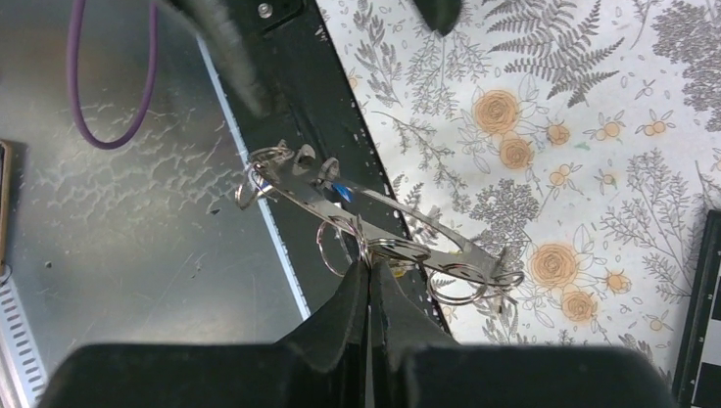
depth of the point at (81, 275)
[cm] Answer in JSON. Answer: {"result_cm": 49.1}
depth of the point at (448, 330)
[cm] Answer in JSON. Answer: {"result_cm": 39.5}
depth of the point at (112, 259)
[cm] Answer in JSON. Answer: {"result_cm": 48.0}
